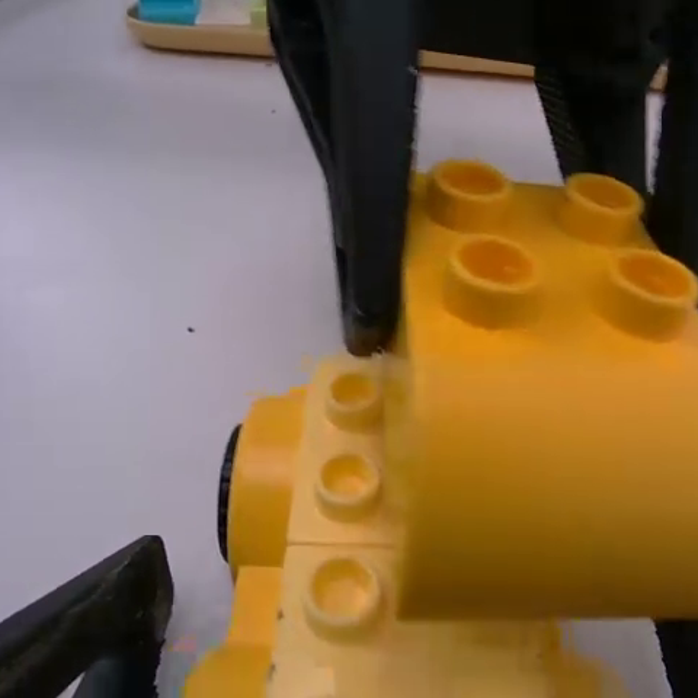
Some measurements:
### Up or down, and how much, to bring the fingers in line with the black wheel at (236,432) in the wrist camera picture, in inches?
0.6 in up

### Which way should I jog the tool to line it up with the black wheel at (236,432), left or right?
left

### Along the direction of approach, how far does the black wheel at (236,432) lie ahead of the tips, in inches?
0.6 in

